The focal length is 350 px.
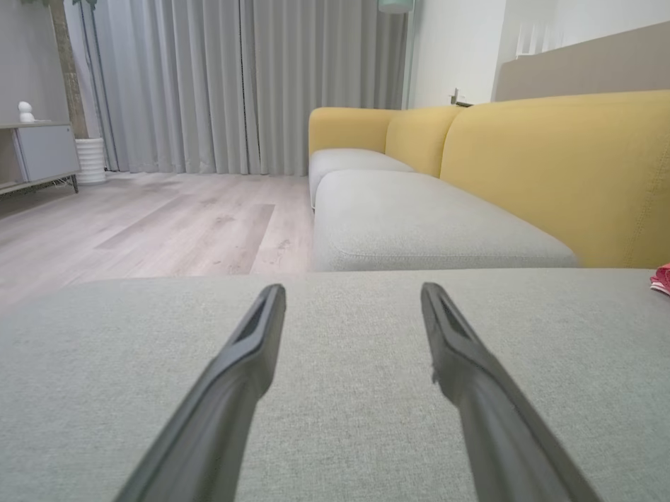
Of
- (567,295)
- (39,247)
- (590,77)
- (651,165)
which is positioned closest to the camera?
(567,295)

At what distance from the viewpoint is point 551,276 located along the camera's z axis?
47.9 centimetres

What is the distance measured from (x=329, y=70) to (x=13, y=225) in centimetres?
276.7

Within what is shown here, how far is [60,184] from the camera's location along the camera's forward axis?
277.5 cm

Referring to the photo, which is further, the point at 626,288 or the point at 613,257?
the point at 613,257

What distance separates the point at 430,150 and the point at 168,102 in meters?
2.776

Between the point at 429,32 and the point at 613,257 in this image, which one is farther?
the point at 429,32

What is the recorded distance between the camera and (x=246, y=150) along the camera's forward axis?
3573mm

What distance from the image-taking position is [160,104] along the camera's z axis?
3.381 m

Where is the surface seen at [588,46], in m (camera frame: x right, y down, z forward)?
(0.870, -0.707, 1.141)

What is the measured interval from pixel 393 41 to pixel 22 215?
127.87 inches

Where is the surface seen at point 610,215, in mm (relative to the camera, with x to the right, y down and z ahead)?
(587, -77, 700)

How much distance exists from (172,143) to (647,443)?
12.946ft

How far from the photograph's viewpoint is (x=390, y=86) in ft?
11.372

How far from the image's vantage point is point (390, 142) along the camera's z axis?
2.633m

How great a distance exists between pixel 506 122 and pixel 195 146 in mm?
3146

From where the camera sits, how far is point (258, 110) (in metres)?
3.460

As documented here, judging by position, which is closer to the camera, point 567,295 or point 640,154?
point 567,295

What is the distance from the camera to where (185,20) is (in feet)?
10.378

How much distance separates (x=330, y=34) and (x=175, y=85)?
59.84 inches

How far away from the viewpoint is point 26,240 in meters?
1.621

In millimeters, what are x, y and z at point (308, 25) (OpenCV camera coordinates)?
(-238, -2078, 3235)

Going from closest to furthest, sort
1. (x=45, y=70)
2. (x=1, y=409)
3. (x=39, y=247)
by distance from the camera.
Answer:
(x=1, y=409) < (x=39, y=247) < (x=45, y=70)
